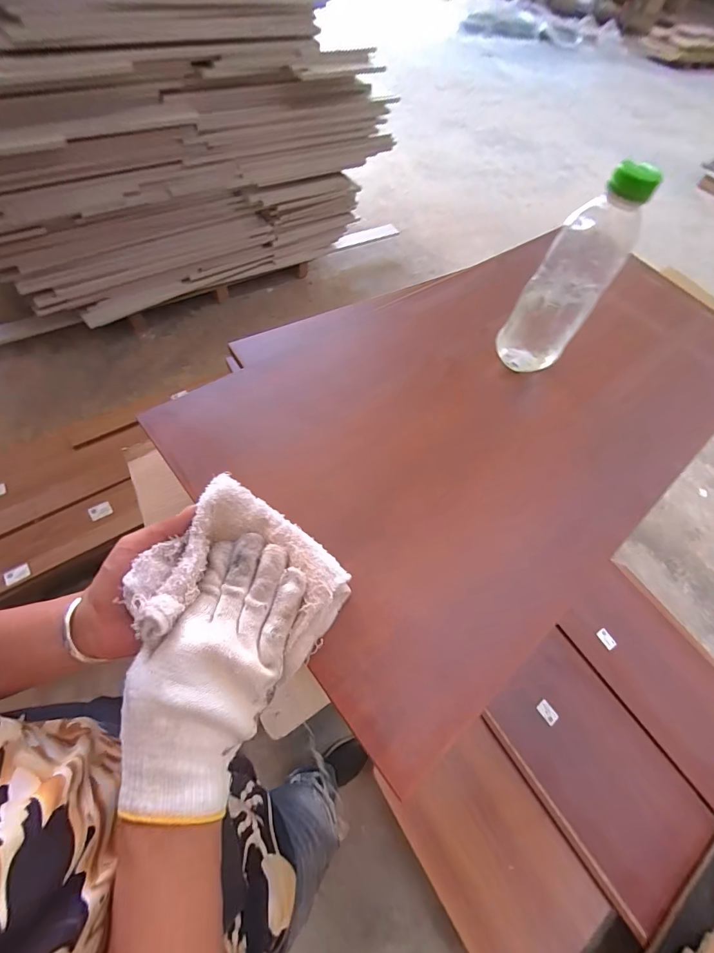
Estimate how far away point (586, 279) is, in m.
0.403
